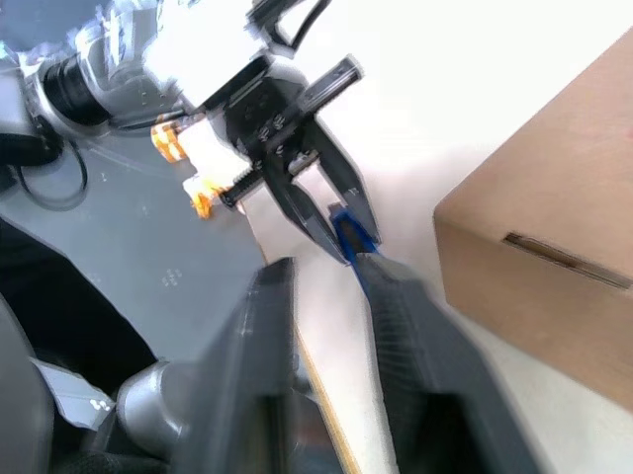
<question>Say the depth of the point at 210,23. Answer in metres. A rough figure will do. Number only.</question>
<answer>0.16</answer>
<question>I need the actual distance from the point at 521,184 to the point at 109,28, not the on-screen one. Answer in metres. A rough figure will do. Number only.</question>
<answer>0.27</answer>
<question>Which object, the point at 223,106 or the point at 260,296, has more distance to the camera?</question>
<answer>point at 223,106</answer>
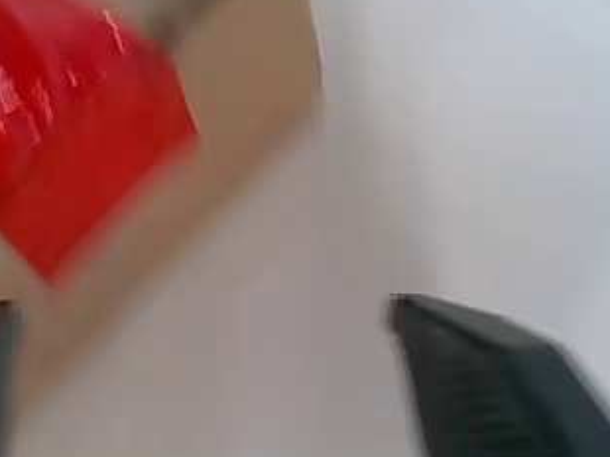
<question>Say the depth of the point at 156,280. Answer in metres. A rough figure will do. Number only.</question>
<answer>0.18</answer>
<question>I need the actual distance from the point at 156,280 to the point at 559,375, not the on-screen one. Answer in metres. A rough figure will do. Number only.</question>
<answer>0.12</answer>
<question>Which object, the point at 180,38 or the point at 559,375, has more distance to the camera?</question>
<answer>point at 180,38</answer>
